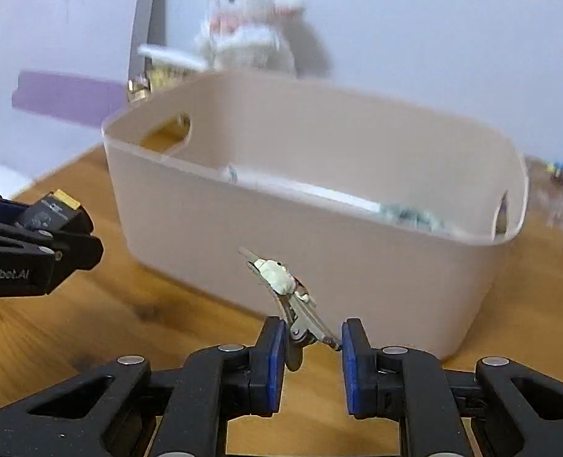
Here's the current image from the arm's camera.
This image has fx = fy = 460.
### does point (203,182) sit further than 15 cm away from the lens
yes

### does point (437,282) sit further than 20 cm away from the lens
yes

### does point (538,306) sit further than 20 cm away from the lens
yes

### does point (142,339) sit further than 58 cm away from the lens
no

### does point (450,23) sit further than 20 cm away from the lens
yes

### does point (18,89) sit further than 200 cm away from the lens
no

